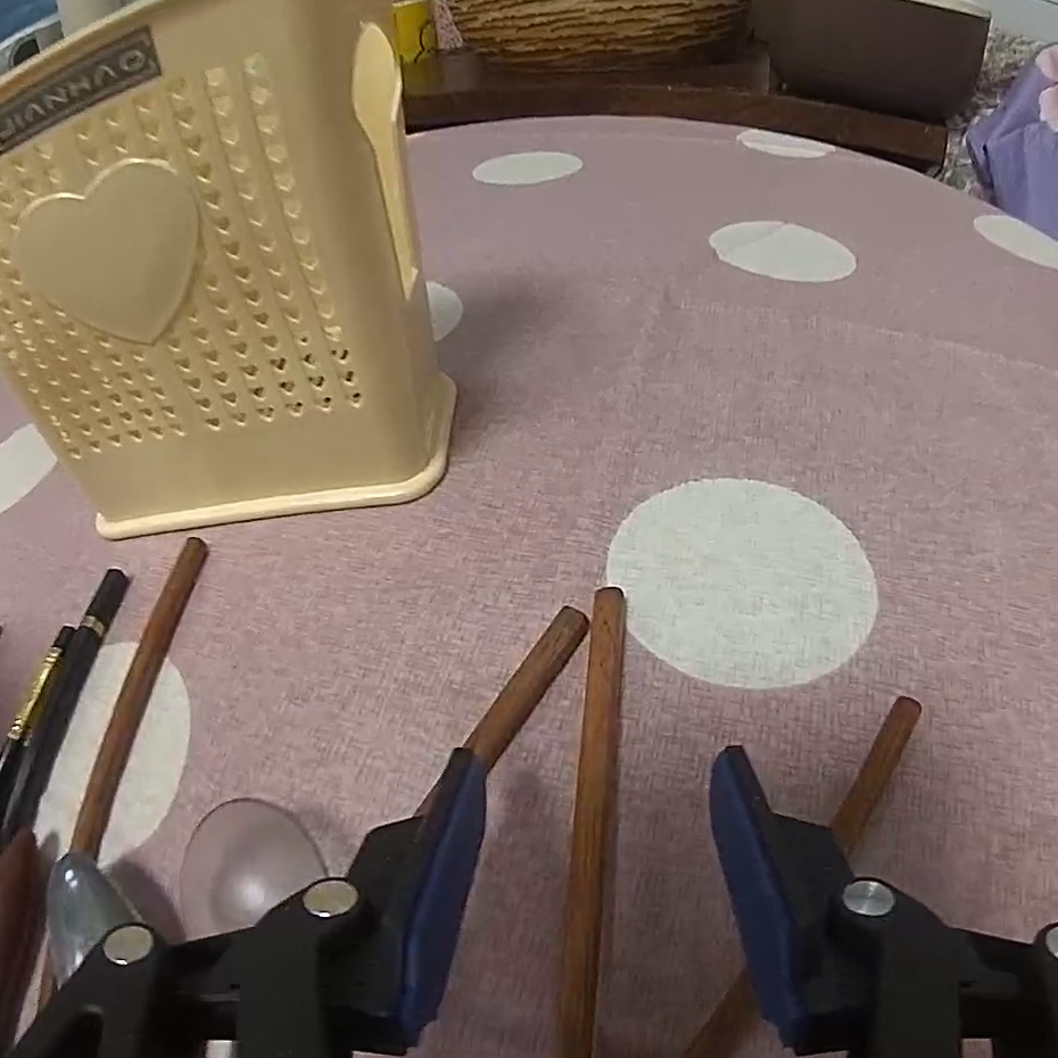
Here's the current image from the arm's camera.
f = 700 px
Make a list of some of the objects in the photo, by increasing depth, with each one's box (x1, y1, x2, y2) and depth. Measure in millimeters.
black chopstick: [0, 568, 130, 844], 152 mm
brown wooden chopstick: [69, 537, 208, 858], 158 mm
brown wooden chopstick: [463, 606, 589, 769], 158 mm

